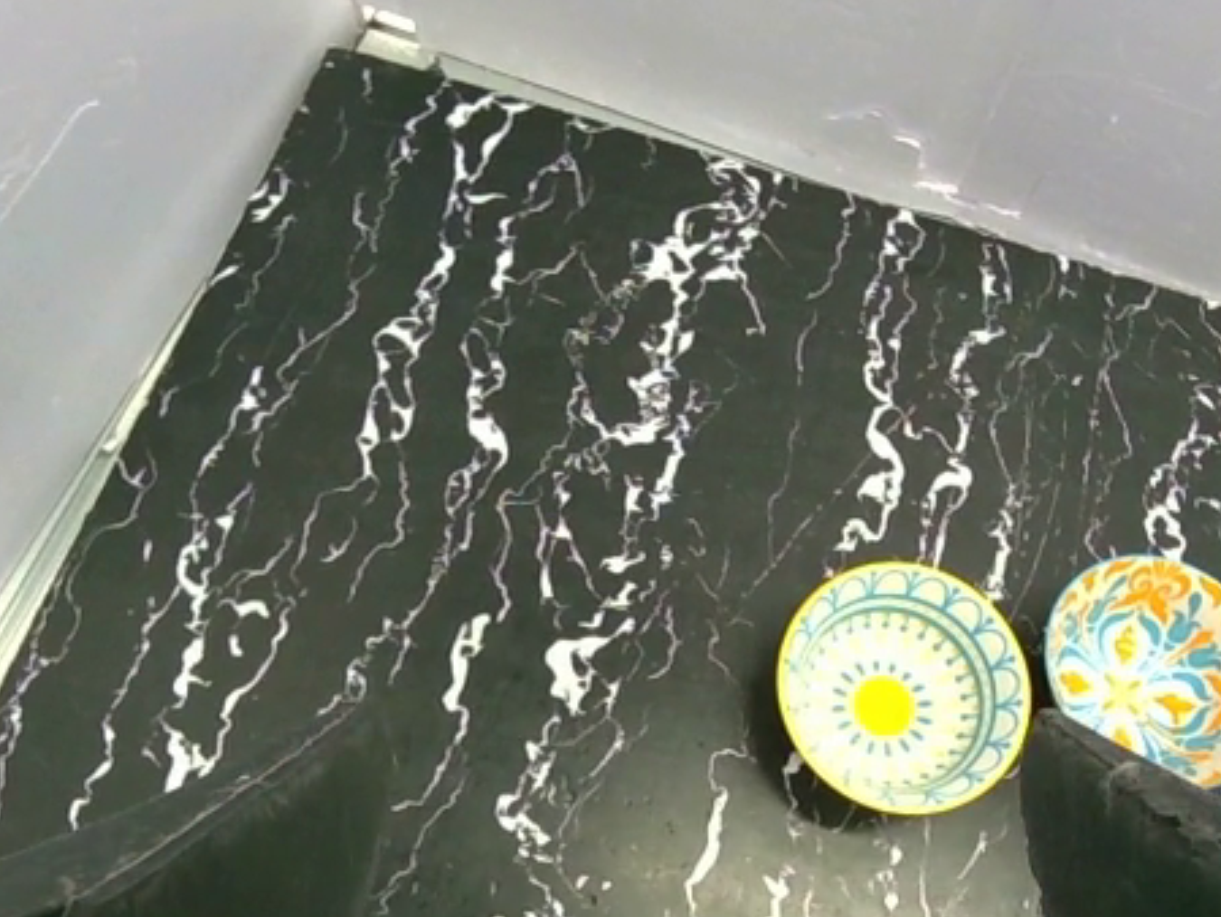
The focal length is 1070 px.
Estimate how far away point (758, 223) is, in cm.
65.4
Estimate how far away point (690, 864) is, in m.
0.514
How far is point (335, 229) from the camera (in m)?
0.613
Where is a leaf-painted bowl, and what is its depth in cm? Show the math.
Pixel: (902, 663)
Opposite edges: (903, 562), (903, 812)
Size in pixels = 812 - 562 = 250 px
Physical size ≈ 12.1 cm
Depth = focal length * physical size / size in pixels = 1070 * 12.1 / 250 = 51.8 cm
